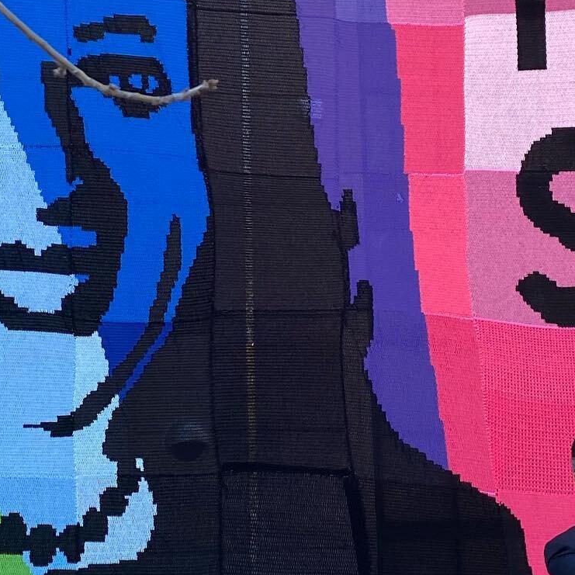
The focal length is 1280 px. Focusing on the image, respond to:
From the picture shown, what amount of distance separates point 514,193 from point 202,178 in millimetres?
1625

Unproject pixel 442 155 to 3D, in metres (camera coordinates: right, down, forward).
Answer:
(0.80, -0.68, 6.67)

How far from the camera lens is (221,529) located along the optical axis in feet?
19.8

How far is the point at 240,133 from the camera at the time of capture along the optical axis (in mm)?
6469

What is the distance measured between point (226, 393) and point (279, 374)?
0.28m

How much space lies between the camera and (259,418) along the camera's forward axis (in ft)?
20.3

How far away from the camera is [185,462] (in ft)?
19.9

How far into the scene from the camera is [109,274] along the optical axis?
6.16 m

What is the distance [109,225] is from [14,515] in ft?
4.82

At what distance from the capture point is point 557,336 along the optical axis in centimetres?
658

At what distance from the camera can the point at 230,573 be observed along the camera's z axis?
236 inches

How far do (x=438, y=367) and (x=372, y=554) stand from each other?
3.27 feet

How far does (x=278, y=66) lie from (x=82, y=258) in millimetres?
1433

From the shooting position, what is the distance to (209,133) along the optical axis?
6439 mm

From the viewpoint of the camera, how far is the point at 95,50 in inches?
251

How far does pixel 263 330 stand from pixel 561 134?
6.32ft

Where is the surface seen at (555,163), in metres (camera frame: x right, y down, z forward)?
(1.40, -0.64, 6.78)

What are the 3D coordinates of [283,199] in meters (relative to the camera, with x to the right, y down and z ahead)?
(-0.02, -0.44, 6.44)
